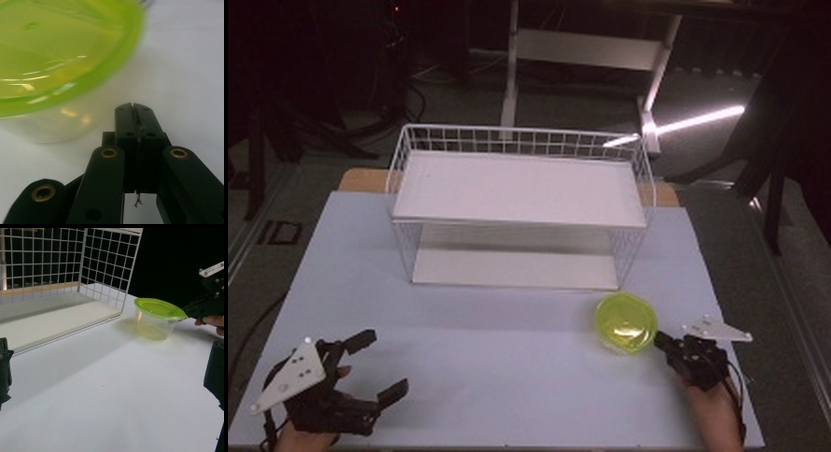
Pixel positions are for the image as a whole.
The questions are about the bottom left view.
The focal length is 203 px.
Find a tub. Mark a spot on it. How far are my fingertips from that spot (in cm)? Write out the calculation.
Where the fingertips would meet: pixel (105, 353), depth ≈ 11.4 cm
Tub: pixel (158, 317), depth ≈ 38.5 cm
Forward = object depth − fingertip depth = 38.5 − 11.4 = 27.1 cm
Right of the fingertips ≈ 12.2 cm
Down from the fingertips ≈ -5.1 cm
Total distance = √(forward² + right² + down²) = √(27.1² + 12.2² + (-5.1)²) = 30.2 cm
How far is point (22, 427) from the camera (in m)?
0.206
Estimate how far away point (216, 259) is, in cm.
66.9
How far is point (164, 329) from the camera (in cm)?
40.6
